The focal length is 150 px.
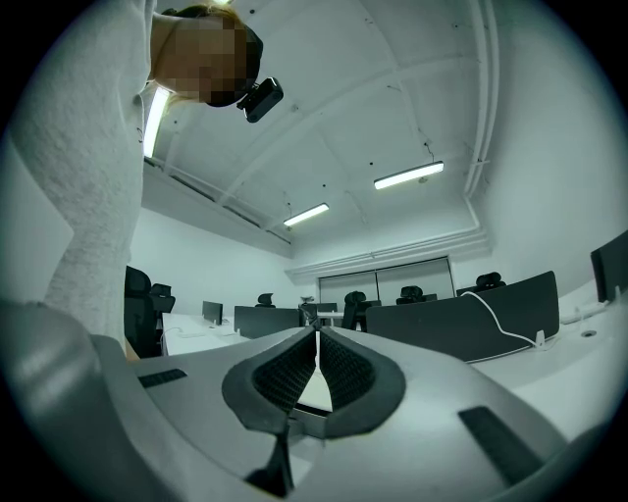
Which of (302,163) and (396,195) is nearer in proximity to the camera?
(302,163)

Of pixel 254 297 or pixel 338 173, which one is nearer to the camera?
pixel 338 173

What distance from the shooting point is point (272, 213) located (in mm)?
3699

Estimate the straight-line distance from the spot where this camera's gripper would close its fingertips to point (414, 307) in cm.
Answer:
51.9

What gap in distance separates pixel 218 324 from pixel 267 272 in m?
2.288

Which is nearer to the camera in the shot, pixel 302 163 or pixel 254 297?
pixel 302 163

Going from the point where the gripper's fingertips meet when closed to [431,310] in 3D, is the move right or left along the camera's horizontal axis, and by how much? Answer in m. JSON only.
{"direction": "right", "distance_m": 0.402}

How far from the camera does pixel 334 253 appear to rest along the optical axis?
3728mm

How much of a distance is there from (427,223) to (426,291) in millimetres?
1432

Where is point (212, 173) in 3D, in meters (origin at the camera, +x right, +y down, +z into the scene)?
(-2.077, -1.537, 2.422)

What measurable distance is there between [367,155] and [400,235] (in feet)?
5.744

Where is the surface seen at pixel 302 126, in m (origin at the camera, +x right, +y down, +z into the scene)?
(-0.187, -1.697, 1.701)

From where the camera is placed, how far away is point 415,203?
287.8 centimetres

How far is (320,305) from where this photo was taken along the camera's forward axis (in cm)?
341.5

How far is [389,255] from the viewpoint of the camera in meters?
2.947

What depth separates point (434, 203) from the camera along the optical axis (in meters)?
2.613

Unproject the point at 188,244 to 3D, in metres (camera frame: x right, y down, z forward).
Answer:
(-2.331, -0.093, 2.228)

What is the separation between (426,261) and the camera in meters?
2.813

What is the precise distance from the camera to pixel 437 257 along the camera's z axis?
262.2cm

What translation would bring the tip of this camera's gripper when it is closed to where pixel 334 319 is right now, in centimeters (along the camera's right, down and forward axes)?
(41.1, 152.2, 305.7)

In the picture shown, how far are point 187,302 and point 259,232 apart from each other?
228.4cm

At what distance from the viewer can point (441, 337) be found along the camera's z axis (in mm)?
368

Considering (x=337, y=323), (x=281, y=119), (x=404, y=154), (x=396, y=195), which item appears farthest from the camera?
(x=337, y=323)

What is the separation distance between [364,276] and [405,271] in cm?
97.9

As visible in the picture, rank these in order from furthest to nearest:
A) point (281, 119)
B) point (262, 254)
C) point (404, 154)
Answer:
point (262, 254) → point (404, 154) → point (281, 119)

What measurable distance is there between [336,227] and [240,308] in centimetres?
326.4

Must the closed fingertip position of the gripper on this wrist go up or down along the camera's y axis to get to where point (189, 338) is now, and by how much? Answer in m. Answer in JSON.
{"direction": "down", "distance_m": 0.509}
